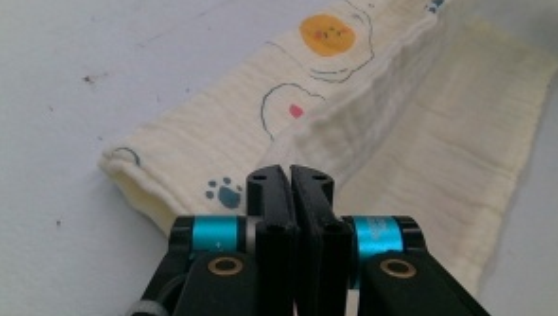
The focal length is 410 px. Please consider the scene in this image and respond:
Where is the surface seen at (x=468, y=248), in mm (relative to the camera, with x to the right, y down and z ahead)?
(85, 41, 189)

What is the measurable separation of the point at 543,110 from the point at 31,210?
0.297 m

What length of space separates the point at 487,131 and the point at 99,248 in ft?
0.721

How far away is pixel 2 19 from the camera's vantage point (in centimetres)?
23.3

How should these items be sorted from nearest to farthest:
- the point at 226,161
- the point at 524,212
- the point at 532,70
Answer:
the point at 226,161
the point at 524,212
the point at 532,70

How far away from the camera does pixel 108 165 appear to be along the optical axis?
16.9 cm

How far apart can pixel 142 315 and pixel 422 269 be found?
4.8 centimetres

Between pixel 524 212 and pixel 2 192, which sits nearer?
pixel 2 192

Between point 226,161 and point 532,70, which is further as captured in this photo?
point 532,70

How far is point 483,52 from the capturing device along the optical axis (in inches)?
12.24

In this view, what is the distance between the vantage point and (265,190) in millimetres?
98

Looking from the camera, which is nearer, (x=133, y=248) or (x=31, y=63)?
(x=133, y=248)

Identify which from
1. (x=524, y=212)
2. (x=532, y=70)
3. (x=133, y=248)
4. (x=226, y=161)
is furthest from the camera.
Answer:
(x=532, y=70)

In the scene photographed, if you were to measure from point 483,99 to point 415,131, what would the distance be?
0.217 ft

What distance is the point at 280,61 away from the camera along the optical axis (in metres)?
0.254

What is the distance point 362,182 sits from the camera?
0.203 m

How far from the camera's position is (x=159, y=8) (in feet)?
0.888

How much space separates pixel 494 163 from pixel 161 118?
0.179 meters

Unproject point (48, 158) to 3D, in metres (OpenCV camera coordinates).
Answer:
(-0.103, 0.000, 0.175)

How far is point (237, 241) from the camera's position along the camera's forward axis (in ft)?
0.275

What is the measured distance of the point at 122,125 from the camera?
196 mm

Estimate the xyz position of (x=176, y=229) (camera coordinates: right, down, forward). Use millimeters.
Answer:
(-22, 15, 85)

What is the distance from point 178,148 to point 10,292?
0.086 meters
